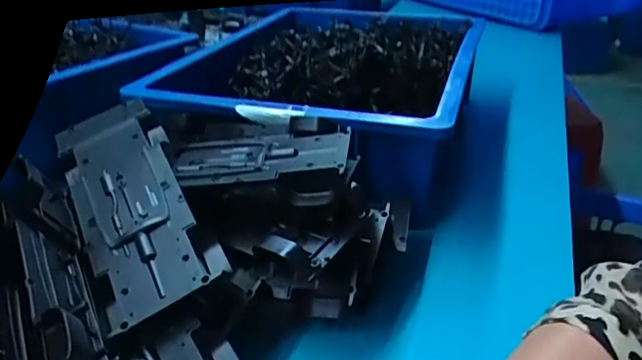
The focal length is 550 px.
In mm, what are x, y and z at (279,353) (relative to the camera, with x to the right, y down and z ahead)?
(-28, 117, 366)

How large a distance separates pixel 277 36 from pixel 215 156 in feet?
1.230

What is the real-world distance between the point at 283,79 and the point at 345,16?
20.8 cm

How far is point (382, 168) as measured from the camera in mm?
488

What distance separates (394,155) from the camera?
1.552ft

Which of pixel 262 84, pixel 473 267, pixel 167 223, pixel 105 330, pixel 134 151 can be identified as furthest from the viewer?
pixel 473 267

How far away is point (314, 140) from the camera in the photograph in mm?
400

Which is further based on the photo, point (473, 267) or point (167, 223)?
point (473, 267)

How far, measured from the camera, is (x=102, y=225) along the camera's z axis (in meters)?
0.361

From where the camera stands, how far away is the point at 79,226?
0.364 metres

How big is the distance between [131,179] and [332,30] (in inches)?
17.91

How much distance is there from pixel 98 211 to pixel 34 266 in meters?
0.082

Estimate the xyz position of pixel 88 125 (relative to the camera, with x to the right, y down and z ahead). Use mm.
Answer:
(-185, -43, 434)

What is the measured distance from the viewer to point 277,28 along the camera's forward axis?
2.421 feet

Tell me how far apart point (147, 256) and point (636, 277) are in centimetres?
28.7

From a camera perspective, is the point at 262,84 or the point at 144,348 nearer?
the point at 144,348

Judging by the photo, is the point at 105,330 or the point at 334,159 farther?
the point at 334,159

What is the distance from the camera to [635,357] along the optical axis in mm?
269

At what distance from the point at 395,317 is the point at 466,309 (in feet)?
1.904

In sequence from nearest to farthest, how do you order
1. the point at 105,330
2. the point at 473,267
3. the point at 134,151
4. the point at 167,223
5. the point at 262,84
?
the point at 105,330, the point at 167,223, the point at 134,151, the point at 262,84, the point at 473,267

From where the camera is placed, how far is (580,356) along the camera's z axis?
0.263 metres

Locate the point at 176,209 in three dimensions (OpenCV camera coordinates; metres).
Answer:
(-0.094, 0.019, 0.356)

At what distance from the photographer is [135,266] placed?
0.335 metres
